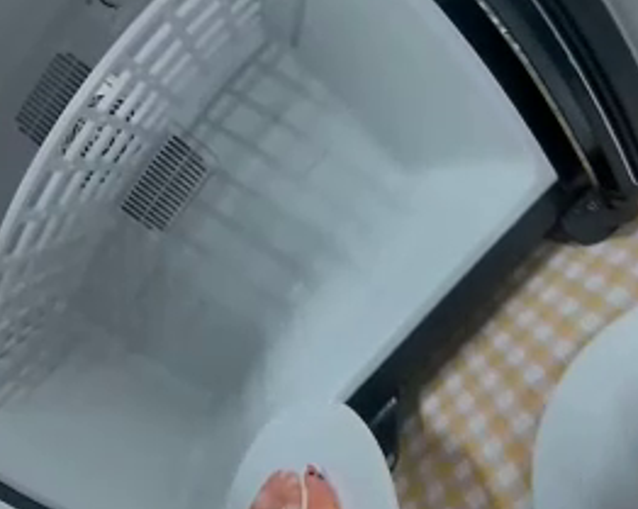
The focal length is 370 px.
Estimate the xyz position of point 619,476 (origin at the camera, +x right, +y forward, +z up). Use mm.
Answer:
(114, 92, -77)

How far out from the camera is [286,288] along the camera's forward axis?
40.8cm

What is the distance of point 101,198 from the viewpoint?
0.370m

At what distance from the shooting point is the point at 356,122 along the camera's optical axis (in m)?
0.380

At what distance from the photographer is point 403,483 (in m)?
0.188

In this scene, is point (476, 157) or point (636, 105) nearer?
point (636, 105)

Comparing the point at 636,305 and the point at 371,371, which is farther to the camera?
the point at 371,371

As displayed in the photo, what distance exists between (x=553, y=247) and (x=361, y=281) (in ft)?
0.475

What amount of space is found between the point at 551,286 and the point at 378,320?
11.3cm

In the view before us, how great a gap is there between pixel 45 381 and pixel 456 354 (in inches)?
13.64

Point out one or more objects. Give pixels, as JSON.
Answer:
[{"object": "wire shelf", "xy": [135, 164]}]

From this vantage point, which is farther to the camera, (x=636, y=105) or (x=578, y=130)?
(x=578, y=130)

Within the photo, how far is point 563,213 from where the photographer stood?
0.666 ft

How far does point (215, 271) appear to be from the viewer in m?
0.399

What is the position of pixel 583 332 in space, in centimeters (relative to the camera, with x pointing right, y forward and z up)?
(13.8, 16.1, -3.3)

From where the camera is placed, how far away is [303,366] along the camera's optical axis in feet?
0.853

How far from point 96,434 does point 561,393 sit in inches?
13.78

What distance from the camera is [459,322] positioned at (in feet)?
0.684
